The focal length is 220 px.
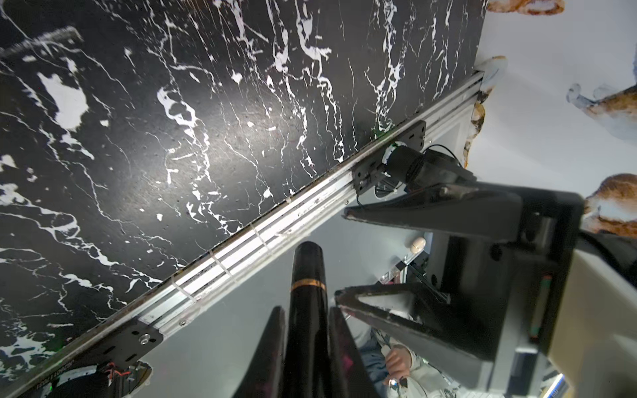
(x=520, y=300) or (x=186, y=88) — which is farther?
(x=186, y=88)

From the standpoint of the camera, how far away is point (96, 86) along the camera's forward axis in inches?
7.58

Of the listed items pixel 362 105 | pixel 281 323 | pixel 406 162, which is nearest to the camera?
pixel 281 323

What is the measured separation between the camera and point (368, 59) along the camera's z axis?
0.329 meters

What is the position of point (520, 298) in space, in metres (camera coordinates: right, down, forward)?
(0.095, 0.044, 0.100)

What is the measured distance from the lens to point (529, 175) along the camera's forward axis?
53.1 cm

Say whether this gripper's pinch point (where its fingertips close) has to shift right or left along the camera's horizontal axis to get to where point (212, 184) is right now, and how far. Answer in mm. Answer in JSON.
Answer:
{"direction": "left", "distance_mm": 129}

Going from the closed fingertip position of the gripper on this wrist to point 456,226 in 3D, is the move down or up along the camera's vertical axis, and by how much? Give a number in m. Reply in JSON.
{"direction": "up", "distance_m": 0.036}

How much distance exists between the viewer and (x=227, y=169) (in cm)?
29.0

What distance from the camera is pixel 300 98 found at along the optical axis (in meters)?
0.299

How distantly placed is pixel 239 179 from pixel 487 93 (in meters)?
0.598

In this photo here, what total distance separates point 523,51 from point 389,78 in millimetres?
314

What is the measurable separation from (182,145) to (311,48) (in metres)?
0.188

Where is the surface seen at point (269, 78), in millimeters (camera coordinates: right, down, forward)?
(-50, -130, 267)

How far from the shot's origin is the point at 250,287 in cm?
42.0

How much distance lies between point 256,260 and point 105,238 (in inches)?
8.14

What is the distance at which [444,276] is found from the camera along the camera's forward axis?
0.485ft

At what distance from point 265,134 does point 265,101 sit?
0.127ft

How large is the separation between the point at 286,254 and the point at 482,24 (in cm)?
56.6

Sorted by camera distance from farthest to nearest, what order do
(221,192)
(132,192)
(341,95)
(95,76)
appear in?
(341,95), (221,192), (132,192), (95,76)

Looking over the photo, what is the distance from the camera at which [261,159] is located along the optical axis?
0.310m

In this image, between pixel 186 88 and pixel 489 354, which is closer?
pixel 489 354

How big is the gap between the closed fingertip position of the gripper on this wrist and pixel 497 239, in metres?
0.090

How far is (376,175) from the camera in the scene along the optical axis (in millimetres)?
453

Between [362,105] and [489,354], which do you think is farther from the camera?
[362,105]

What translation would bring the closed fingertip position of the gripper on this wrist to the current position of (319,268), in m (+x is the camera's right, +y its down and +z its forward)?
(0.005, -0.011, 0.030)

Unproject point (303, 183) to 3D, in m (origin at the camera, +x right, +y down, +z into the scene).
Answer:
(-0.014, -0.017, 0.373)
